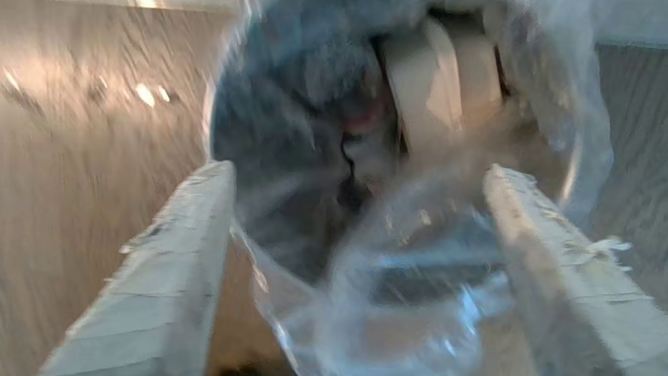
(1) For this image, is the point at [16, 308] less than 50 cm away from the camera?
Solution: No
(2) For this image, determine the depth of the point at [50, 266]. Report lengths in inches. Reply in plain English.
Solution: The point at [50, 266] sits 27.3 in from the camera.
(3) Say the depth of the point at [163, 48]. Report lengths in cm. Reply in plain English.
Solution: The camera is separated from the point at [163, 48] by 56.1 cm.
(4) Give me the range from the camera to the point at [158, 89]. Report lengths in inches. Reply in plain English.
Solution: Looking through the camera, the point at [158, 89] is about 22.7 in away.
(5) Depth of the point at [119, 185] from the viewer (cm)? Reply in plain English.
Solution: The z-distance from the camera to the point at [119, 185] is 62.5 cm.
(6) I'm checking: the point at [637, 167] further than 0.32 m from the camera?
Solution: Yes
